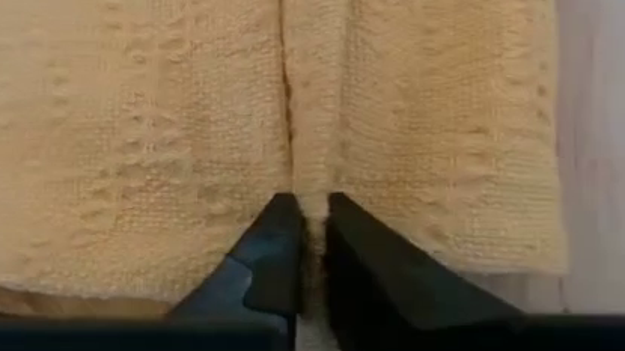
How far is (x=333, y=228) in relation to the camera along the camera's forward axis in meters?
0.09

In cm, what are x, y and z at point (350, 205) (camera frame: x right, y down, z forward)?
(0.7, 0.6, 9.8)

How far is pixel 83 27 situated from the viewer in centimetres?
12.1

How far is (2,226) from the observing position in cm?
11.4

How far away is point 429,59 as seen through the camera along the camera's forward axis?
0.13m

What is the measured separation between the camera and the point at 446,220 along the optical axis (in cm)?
12.0

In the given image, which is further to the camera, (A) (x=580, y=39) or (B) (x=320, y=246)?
(A) (x=580, y=39)

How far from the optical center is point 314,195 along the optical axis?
0.12m

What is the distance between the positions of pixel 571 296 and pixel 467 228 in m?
0.04

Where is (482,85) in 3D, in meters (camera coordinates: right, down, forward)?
(0.043, -0.023, 0.128)

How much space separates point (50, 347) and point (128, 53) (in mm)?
103

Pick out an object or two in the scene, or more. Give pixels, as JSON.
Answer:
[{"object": "thin ridge", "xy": [309, 229]}]

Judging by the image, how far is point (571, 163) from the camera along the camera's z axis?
14.0 cm

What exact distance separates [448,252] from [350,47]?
56mm

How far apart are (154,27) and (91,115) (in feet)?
0.09

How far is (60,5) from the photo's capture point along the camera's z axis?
12.2 cm
